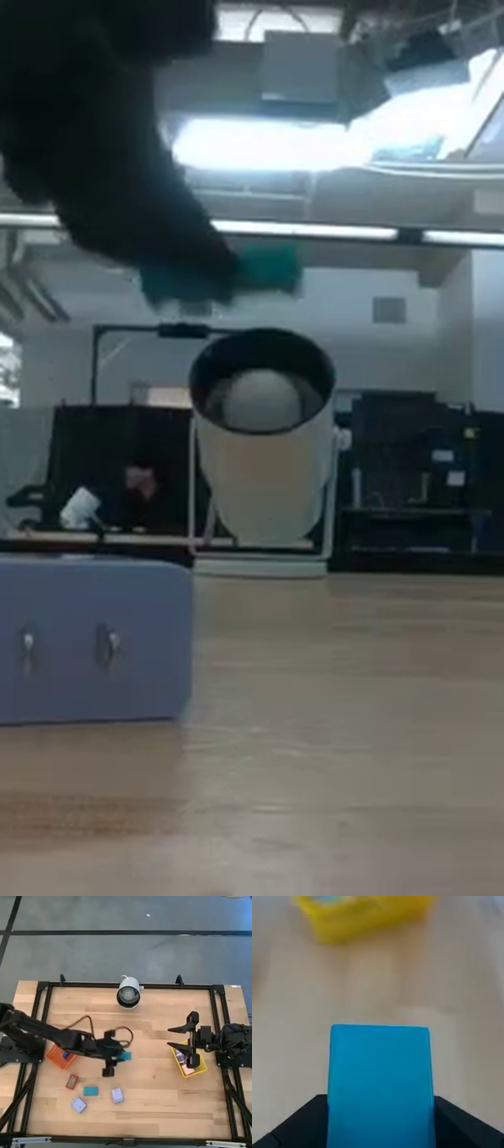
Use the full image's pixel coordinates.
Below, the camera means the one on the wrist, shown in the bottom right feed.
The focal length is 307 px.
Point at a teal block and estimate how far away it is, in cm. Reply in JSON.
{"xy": [381, 1118], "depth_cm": 9.2}
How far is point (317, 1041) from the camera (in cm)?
27.3
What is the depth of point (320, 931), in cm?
31.2
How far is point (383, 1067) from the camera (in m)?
0.098
